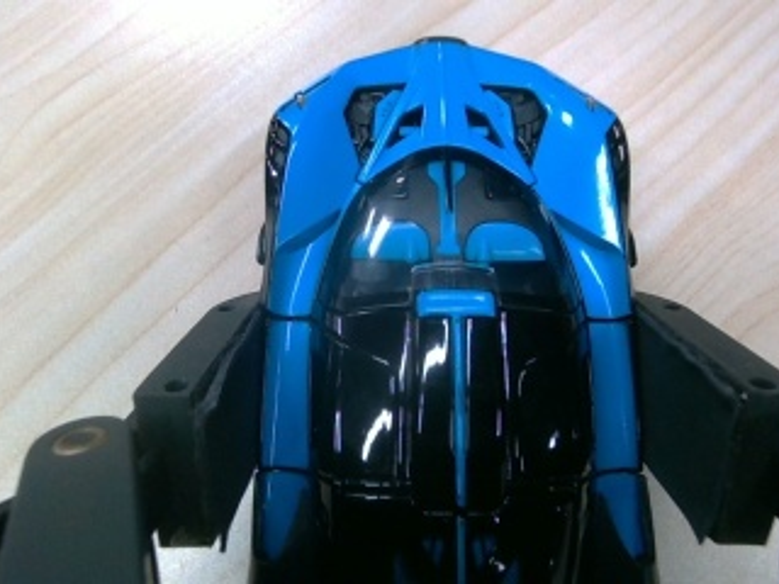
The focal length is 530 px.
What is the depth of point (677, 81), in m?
0.129
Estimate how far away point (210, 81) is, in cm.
13.5
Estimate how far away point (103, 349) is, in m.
0.118
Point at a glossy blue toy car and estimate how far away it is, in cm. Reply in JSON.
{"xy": [451, 468], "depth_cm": 6.9}
